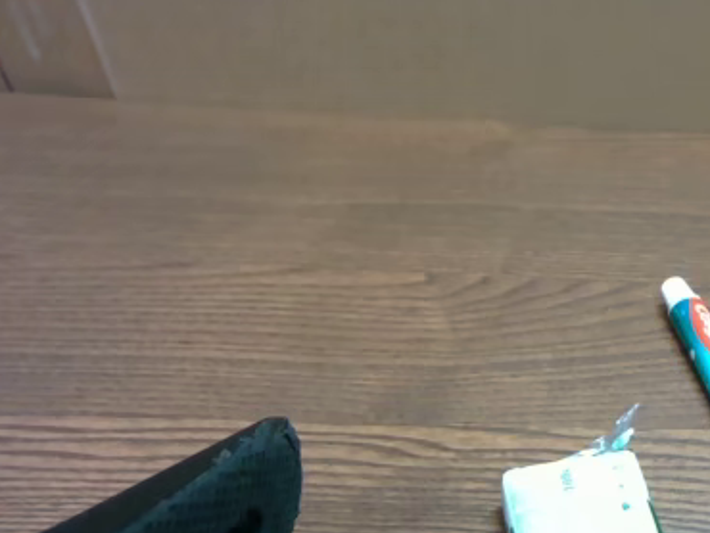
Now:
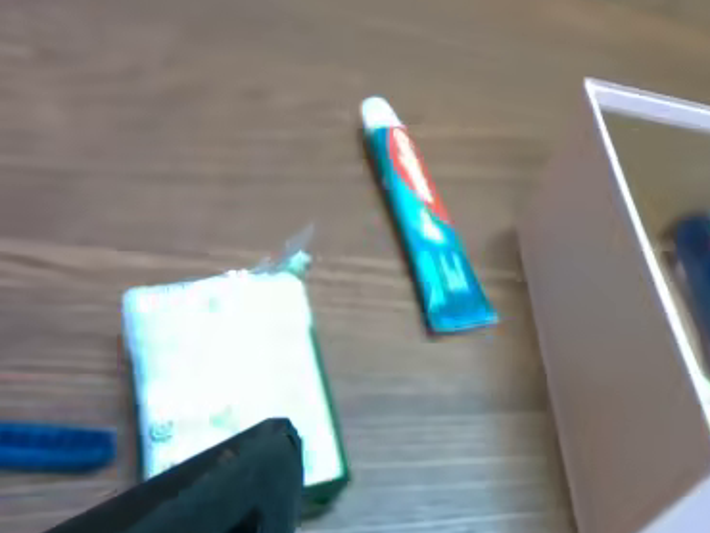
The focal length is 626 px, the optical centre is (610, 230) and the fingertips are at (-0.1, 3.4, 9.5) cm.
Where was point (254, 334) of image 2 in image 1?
[606, 510]
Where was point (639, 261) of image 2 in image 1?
out of view
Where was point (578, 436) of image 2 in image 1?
out of view
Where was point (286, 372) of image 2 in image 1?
out of view
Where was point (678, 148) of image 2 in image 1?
out of view
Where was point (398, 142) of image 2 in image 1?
[699, 315]
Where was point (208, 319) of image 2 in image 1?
[569, 497]
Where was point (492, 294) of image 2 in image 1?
out of view
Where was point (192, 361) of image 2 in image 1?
out of view
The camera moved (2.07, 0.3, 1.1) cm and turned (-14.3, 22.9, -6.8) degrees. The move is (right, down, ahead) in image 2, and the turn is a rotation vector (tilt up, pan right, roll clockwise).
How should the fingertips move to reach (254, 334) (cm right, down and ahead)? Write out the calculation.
Same point in image 1: (606, 510)
Lens distortion: small
Without the rotation = (606, 510) rotated by (14.3, -22.9, 6.8) degrees = (325, 336)
Shift in x = 325 - 254 = 71 px
Pixels from centre = 325 - 610 = -285 px
Depth = (focal length * move right - pixels from centre * move ahead) / shift = (626 * 2.07 - (-285) * 1.1) / 71 = (1295.82 - (-313.5)) / 71 = 1609.32 / 71 = 22.7 cm
Right of the camera = (x - centre x) * depth / focal length = (254 - 610) * 22.7 / 626 = -12.9 cm
Down from the camera = (y - centre y) * depth / focal length = (334 - 230) * 22.7 / 626 = 3.8 cm
From the fingertips = (right, down, depth) - fingertips = (-12.9, 3.8, 22.7) - (-0.1, 3.4, 9.5) = (-12.8, 0.4, 13.2) cm
Between the fingers? no
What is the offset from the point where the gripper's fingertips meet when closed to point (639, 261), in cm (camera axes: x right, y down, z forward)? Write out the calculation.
Same point in image 1: out of view, so can't triangulate
Estimated depth ~ 22.5 cm
Right of the camera = (x - centre x) * depth / focal length = (639 - 610) * 22.5 / 626 = 1.0 cm
Down from the camera = (y - centre y) * depth / focal length = (261 - 230) * 22.5 / 626 = 1.1 cm
From the fingertips = (right, down, depth) - fingertips = (1.0, 1.1, 22.5) - (-0.1, 3.4, 9.5) = (1.1, -2.3, 13.0) cm
Between the fingers? no
